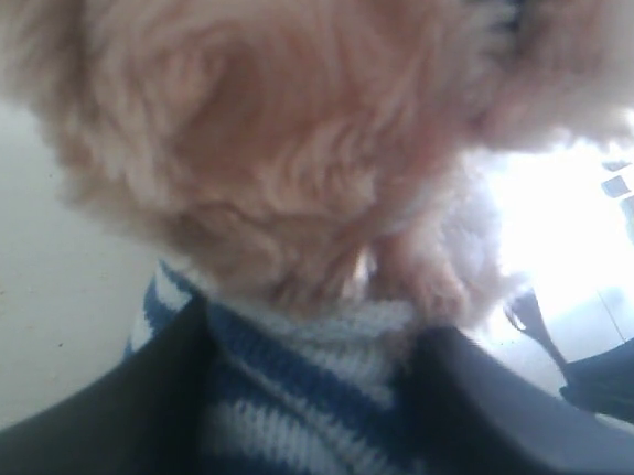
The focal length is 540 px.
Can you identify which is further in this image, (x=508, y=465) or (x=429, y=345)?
(x=429, y=345)

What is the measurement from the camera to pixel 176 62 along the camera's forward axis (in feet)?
0.254

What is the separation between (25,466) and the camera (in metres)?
0.059

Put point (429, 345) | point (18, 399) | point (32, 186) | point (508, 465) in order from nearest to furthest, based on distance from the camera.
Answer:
point (508, 465), point (429, 345), point (18, 399), point (32, 186)

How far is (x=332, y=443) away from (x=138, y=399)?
0.112 ft

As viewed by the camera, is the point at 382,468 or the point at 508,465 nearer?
the point at 508,465

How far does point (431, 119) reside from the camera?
82 mm

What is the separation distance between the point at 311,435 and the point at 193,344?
0.080 feet

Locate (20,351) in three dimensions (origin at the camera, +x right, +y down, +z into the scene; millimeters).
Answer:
(-127, 48, 235)

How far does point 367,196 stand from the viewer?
0.278ft

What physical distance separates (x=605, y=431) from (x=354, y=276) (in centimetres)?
3.9

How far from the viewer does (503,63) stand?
0.266 ft

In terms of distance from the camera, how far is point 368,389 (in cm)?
9.3

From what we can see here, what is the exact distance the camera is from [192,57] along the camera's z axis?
7.7 cm

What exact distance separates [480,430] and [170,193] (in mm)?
56

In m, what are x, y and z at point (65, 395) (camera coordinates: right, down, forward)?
(-0.109, 0.068, 0.240)

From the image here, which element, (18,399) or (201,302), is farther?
(18,399)

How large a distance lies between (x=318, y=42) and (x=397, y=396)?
6.1 cm

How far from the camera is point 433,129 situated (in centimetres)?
8.3

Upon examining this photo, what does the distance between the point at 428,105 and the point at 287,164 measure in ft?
0.076

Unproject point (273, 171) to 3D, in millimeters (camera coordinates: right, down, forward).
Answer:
(-7, -10, 83)

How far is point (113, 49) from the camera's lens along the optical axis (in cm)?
7.8

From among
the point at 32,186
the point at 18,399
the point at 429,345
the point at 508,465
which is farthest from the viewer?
the point at 32,186
